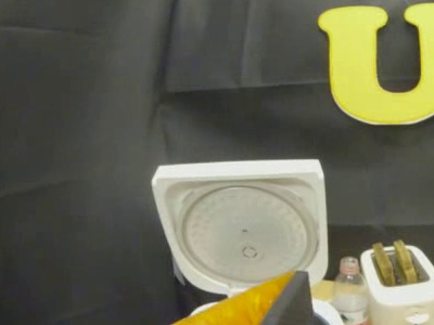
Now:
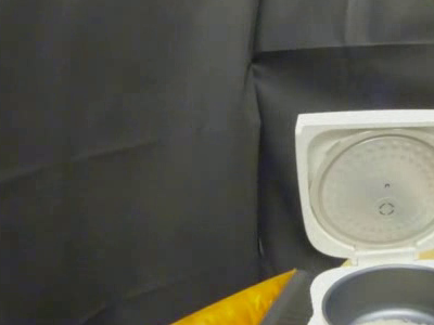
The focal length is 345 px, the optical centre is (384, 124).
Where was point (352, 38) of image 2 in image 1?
[247, 79]
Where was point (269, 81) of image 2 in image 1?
[175, 121]
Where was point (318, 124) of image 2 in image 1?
[171, 176]
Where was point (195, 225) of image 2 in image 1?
[113, 260]
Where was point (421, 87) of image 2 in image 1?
[316, 125]
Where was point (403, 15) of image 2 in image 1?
[297, 54]
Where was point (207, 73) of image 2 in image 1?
[115, 114]
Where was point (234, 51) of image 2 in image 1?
[141, 92]
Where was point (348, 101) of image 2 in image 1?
[246, 140]
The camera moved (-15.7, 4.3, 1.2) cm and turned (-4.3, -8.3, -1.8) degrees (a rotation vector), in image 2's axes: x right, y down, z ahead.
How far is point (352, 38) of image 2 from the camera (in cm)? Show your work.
Same point in image 1: (247, 79)
Lens distortion: too large to triangulate
Depth by eye ≈ 96.3 cm
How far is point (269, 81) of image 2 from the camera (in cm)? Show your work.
Same point in image 1: (175, 121)
Lens distortion: too large to triangulate
Depth by eye ≈ 101.5 cm
